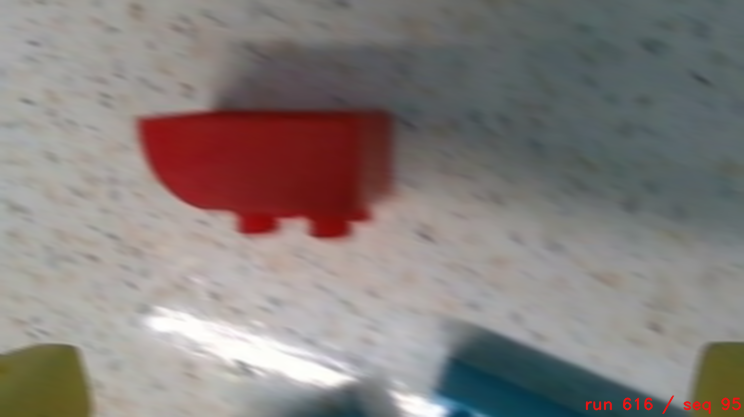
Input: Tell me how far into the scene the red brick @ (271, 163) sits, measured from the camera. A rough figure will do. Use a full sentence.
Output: Seen from the camera, the red brick @ (271, 163) lies at a depth of 13 centimeters.
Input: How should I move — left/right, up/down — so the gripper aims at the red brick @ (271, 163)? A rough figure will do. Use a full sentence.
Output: The lateral and vertical move bringing the gripper in line with the red brick @ (271, 163) is 2 centimeters left and 1 centimeter up.
